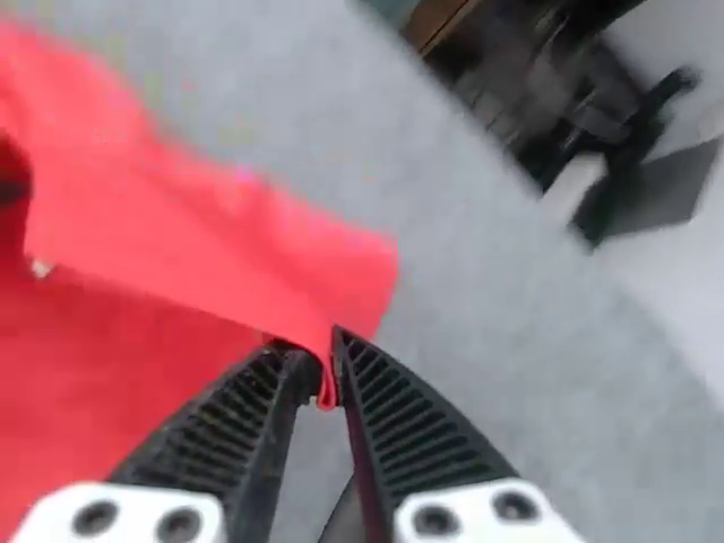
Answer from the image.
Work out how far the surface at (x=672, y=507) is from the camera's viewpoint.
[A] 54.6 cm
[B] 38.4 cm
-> B
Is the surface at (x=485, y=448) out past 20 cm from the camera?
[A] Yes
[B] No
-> B
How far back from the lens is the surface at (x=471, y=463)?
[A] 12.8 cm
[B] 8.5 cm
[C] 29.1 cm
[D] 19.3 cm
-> B
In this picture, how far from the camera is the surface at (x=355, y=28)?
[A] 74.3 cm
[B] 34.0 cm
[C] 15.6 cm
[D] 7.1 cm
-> B
